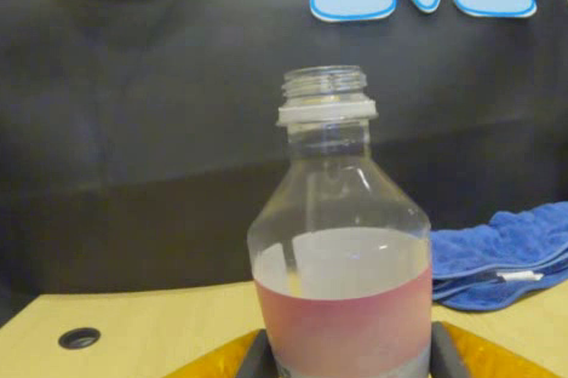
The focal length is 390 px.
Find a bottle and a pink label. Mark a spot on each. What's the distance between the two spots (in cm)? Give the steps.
Bottle: at (337, 233), depth ≈ 10.0 cm
Pink label: at (348, 338), depth ≈ 9.9 cm
Gap across the image ≈ 3.6 cm
Depth gap = 10.0 − 9.9 = 0.1 cm
Straight-line distance = √(gap across the image² + depth gap²) = √(3.6² + 0.1²) = 3.6 cm
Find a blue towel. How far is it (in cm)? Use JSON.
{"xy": [499, 259], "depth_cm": 40.8}
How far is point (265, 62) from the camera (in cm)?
47.4
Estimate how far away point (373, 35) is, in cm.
50.0
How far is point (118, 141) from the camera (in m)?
0.441
